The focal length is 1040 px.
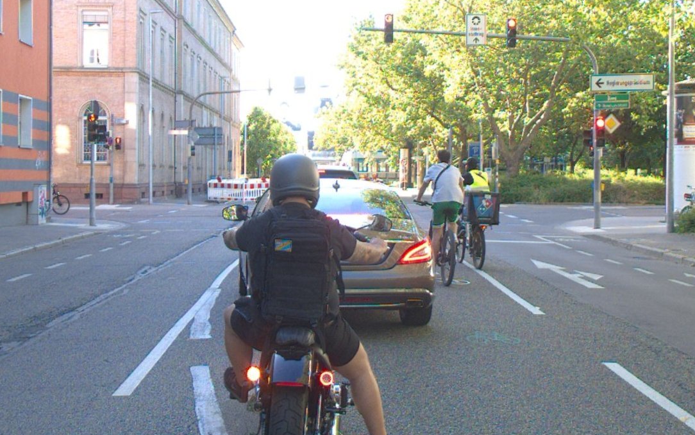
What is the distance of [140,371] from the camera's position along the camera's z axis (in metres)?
8.16

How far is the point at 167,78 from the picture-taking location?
57234 mm

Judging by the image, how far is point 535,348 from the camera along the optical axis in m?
9.32

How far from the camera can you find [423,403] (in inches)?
278

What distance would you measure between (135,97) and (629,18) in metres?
24.3

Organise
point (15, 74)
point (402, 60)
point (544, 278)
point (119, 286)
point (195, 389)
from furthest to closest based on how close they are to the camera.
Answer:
point (402, 60) → point (15, 74) → point (544, 278) → point (119, 286) → point (195, 389)

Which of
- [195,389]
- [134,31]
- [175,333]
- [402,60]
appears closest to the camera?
[195,389]

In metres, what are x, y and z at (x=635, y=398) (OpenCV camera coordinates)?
(2.03, 1.21, 7.35)

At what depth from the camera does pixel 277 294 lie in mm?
4821

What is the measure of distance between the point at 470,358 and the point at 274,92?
44.2 metres

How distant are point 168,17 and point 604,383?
5263cm

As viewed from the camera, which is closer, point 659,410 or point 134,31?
point 659,410

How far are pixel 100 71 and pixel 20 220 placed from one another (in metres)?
20.2

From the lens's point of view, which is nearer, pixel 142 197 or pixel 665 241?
pixel 665 241

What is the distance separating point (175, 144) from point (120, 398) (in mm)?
53722

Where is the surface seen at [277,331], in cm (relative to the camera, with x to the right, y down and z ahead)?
(-33, 51, 489)

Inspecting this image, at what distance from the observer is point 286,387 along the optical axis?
170 inches

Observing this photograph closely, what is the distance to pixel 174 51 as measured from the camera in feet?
195

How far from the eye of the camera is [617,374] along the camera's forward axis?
8.17m

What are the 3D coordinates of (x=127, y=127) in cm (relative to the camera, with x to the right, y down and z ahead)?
(-1019, -395, 4795)

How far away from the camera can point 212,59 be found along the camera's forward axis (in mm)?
75818

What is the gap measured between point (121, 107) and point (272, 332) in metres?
44.4

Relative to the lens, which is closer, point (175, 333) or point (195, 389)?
point (195, 389)
